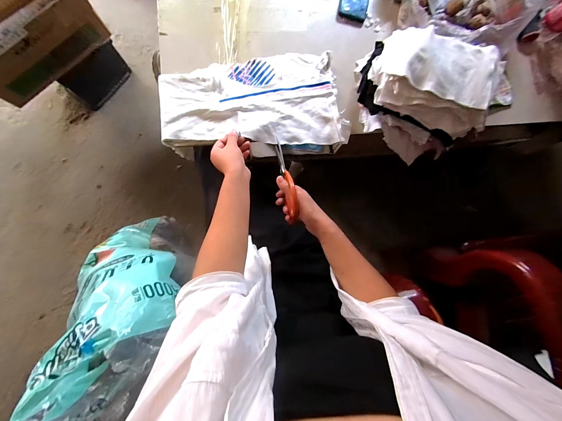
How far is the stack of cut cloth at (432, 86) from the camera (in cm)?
51.9
